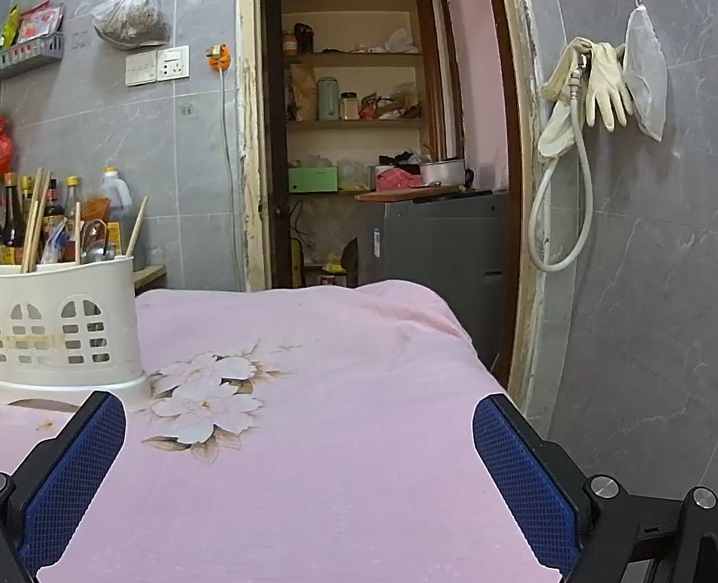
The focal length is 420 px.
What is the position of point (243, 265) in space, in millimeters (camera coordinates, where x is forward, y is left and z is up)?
(982, 278, 62)

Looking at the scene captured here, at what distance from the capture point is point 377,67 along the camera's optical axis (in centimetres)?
214.2

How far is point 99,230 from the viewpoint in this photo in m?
0.789

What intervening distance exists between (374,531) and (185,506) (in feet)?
0.362

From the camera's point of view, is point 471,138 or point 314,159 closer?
point 471,138

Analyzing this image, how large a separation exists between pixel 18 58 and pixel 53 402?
99.4cm

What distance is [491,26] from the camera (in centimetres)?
137.8

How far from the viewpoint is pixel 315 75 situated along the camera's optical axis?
211.0 cm

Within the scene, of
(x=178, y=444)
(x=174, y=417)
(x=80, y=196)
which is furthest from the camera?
(x=80, y=196)

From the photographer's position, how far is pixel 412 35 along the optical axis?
206.0 cm

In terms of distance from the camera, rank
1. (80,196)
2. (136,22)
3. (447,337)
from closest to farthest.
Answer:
(447,337), (136,22), (80,196)

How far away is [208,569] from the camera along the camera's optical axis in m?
0.164

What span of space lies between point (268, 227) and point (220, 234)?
121 mm

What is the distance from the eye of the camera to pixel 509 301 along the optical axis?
117.6cm

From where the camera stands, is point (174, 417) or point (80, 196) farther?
point (80, 196)

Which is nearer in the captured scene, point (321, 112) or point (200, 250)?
point (200, 250)

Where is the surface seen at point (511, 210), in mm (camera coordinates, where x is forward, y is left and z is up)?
(1120, -436, 222)

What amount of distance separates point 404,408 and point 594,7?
1013mm

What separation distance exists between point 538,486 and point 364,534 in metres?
0.152

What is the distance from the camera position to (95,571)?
145 millimetres

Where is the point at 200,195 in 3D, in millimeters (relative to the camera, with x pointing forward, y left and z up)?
(928, 374, 229)

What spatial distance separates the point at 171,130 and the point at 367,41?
1674 millimetres

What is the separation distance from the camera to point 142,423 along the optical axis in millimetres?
288
